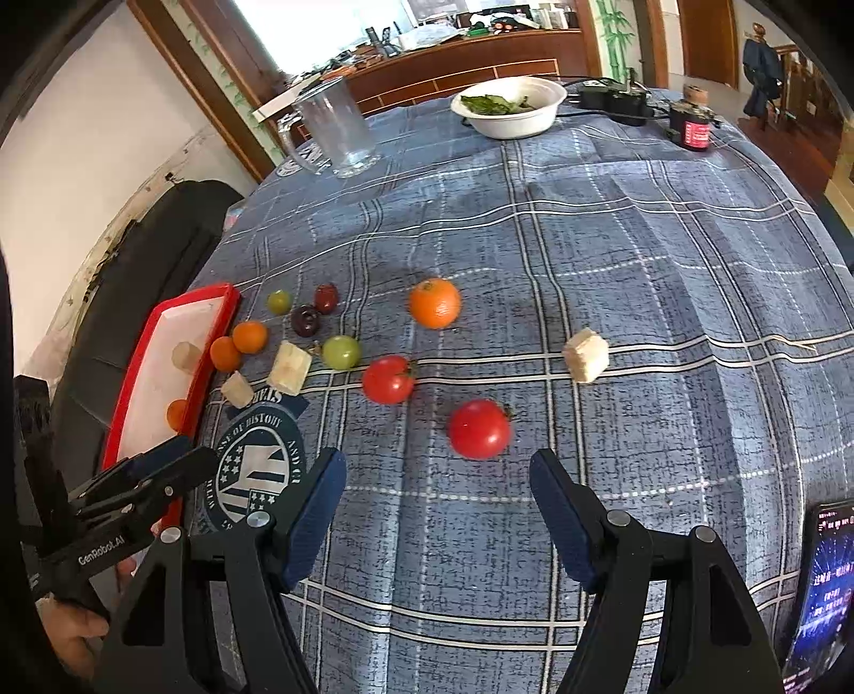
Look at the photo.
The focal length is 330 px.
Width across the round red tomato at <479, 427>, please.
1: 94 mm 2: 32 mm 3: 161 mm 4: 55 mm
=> 2
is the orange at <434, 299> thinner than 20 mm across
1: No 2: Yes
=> 1
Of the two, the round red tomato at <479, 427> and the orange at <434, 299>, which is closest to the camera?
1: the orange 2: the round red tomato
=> 2
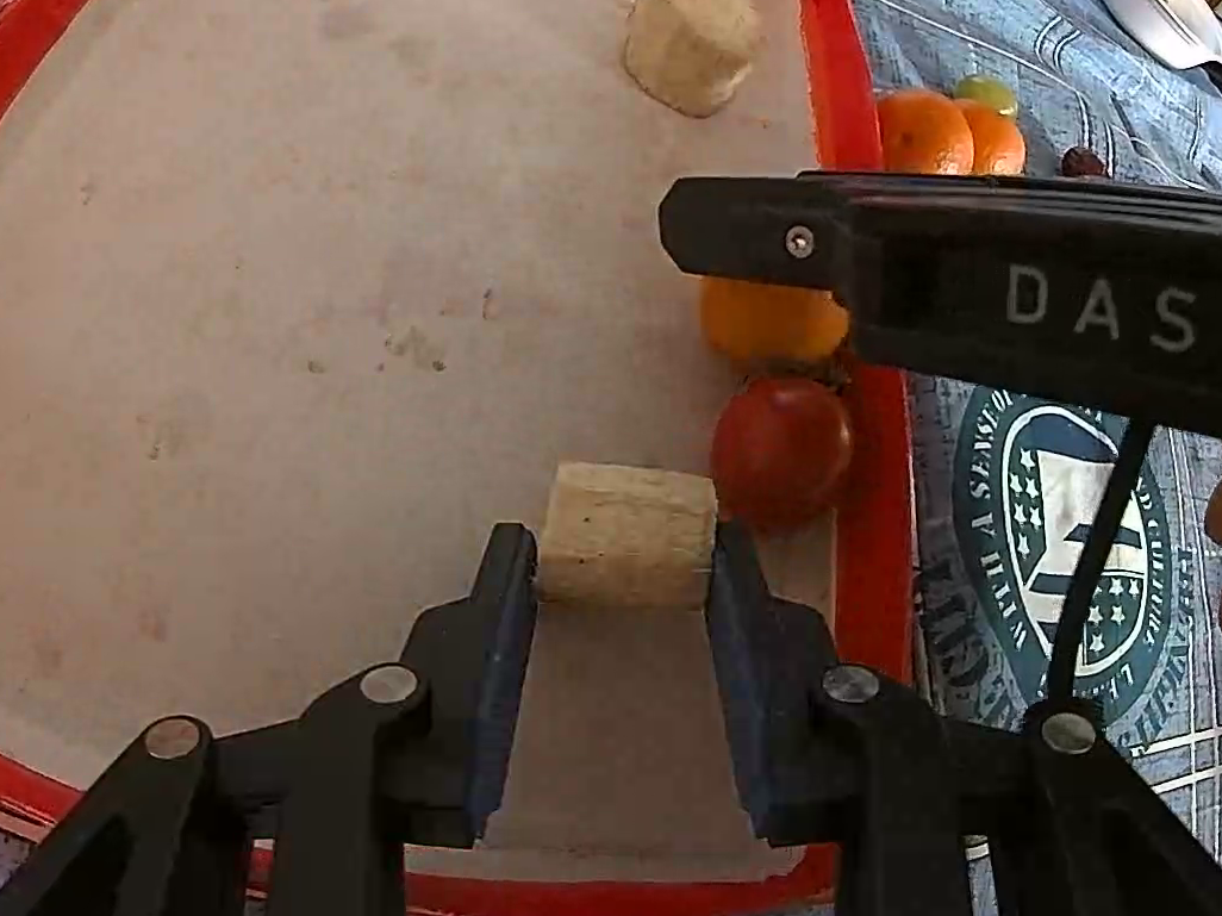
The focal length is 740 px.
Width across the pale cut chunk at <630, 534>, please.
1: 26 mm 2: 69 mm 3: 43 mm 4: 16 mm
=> 1
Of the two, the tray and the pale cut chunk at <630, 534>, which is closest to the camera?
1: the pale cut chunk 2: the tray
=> 1
